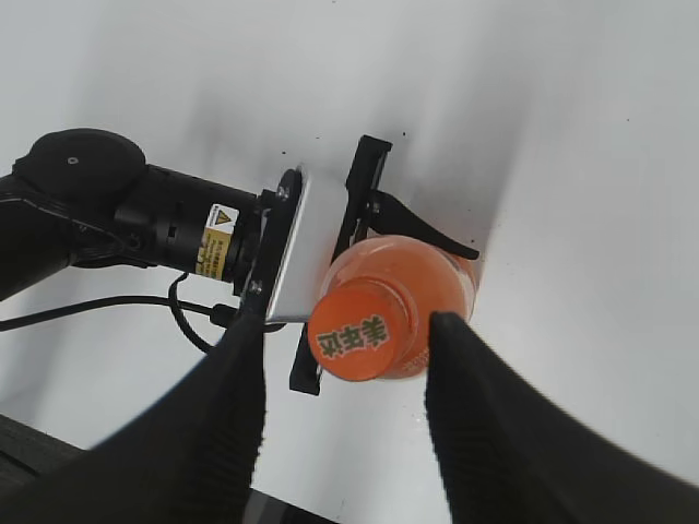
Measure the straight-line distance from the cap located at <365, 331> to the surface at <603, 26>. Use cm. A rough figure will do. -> 32
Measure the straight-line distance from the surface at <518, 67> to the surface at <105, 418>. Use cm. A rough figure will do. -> 44
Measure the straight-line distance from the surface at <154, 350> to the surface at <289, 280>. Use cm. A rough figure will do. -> 27
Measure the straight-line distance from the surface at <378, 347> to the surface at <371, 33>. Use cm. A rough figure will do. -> 32
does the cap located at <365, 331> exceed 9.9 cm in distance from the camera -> Yes.
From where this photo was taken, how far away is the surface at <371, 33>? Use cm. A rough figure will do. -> 41
